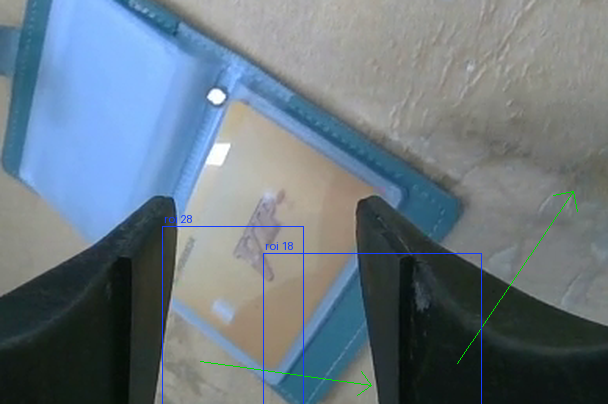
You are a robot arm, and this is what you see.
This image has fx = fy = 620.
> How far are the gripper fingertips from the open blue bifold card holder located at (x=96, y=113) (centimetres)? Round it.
9
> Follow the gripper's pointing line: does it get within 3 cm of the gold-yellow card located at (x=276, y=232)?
No
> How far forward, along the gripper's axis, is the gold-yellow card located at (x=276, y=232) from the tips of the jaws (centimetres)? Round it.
2
